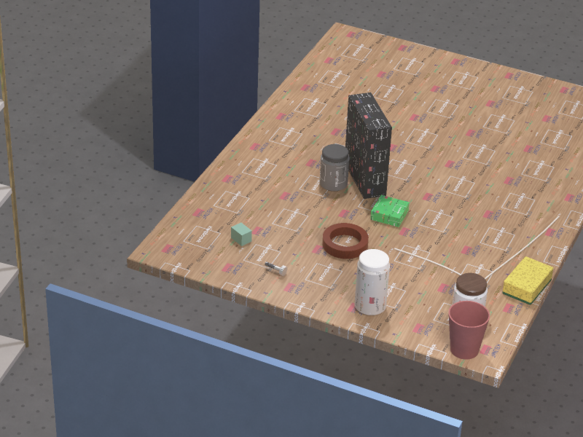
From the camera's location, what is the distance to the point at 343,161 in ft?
13.223

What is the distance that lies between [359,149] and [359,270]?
0.485 meters

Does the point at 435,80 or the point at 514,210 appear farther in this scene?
the point at 435,80

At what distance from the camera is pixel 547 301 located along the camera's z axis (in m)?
4.993

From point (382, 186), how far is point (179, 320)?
106.1 cm

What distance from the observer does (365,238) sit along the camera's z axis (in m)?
3.892

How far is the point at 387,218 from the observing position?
396.9cm

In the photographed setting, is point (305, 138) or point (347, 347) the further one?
point (347, 347)

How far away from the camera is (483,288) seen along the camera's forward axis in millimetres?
3643

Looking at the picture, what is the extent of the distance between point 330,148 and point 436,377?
965mm

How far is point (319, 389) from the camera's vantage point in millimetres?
3322

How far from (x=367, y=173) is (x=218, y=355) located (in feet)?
2.657

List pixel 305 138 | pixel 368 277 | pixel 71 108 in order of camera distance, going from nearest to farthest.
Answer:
pixel 368 277 → pixel 305 138 → pixel 71 108

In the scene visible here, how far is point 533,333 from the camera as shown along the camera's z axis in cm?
487.1

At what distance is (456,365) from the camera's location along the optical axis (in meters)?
3.583

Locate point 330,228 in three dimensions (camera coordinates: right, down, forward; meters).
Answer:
(0.094, 0.024, 3.920)

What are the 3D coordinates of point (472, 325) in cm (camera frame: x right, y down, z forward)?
(40.3, 23.9, 361.8)
